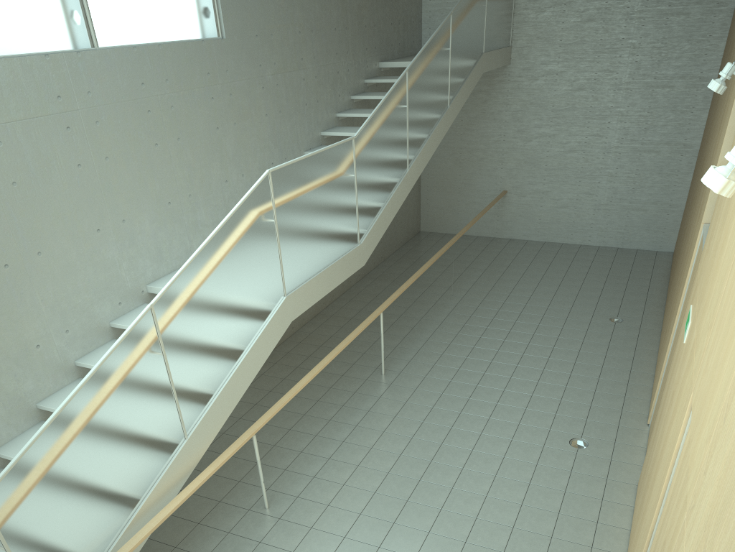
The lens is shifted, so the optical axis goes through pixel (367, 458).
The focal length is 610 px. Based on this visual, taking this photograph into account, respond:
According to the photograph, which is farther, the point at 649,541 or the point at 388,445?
the point at 388,445

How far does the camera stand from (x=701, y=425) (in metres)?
2.40

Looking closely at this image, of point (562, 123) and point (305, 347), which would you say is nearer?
point (305, 347)

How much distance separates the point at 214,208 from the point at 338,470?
316 centimetres

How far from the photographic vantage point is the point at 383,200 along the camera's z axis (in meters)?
6.74

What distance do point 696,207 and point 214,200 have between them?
203 inches

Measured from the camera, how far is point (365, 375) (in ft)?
24.6

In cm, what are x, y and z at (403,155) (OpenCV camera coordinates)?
(41, -346, 698)

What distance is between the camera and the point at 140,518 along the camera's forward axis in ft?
13.7

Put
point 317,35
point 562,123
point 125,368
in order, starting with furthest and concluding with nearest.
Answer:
point 562,123 → point 317,35 → point 125,368

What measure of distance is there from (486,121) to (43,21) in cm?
816

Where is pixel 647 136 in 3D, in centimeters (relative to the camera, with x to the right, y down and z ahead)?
(454, -522, 987)

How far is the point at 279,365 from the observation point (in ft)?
25.7

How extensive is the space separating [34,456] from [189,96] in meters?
4.29

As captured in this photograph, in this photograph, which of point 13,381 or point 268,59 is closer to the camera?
point 13,381

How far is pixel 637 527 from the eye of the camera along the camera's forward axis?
14.6 ft

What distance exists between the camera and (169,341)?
4.10 meters

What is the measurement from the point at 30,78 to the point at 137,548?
349 centimetres

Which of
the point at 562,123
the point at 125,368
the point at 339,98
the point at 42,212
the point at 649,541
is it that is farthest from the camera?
the point at 562,123

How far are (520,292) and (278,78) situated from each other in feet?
14.9

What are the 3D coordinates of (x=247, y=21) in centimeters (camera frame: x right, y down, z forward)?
(-126, -457, 638)

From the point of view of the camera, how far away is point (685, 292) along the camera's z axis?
18.1ft

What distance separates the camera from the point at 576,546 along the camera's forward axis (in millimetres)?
4997
